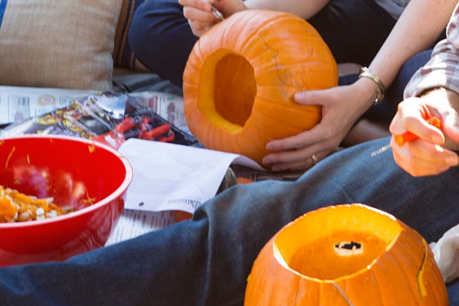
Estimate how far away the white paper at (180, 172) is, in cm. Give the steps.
Edges: (119, 151), (260, 167)
Real size ≈ 32.1 cm
Size in the image = √((260 - 119)² + (167 - 151)²) = 142 px
Focal length ≈ 1100 px
Depth = focal length · real size / size in the image = 1100 · 32.1 / 142 = 248.7 cm
